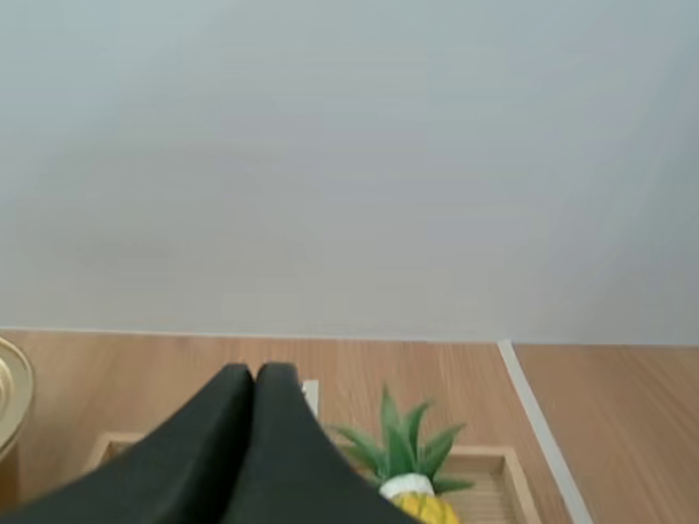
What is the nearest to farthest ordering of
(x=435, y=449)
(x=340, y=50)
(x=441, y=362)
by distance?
(x=435, y=449), (x=340, y=50), (x=441, y=362)

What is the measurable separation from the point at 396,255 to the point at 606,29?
0.225 meters

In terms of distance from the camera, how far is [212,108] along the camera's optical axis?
1.461 ft

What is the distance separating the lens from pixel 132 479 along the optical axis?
68mm

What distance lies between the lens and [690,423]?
1.507 ft

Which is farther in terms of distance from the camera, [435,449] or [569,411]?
[569,411]

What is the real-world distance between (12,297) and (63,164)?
0.135 m

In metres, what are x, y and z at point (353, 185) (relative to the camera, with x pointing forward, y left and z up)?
(0.476, -0.003, 0.060)

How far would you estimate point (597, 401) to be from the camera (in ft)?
1.572

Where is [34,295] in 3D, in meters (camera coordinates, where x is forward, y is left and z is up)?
(0.515, 0.266, -0.028)

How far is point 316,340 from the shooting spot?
0.537 meters

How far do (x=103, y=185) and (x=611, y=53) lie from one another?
38.8 centimetres

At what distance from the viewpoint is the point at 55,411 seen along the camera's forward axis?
443mm

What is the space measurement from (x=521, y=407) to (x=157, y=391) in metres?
0.271

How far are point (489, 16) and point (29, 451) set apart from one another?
425 mm

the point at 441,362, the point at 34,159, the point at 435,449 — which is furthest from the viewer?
the point at 441,362

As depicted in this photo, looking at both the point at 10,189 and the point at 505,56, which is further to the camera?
the point at 10,189

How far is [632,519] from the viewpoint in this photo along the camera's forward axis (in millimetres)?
381

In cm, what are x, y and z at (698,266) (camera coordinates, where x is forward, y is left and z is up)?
(51.7, -28.5, -0.3)

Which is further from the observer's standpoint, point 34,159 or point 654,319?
point 654,319

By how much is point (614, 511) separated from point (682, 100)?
0.950 ft

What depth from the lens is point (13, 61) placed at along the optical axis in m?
0.425

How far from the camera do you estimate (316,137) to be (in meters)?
0.458
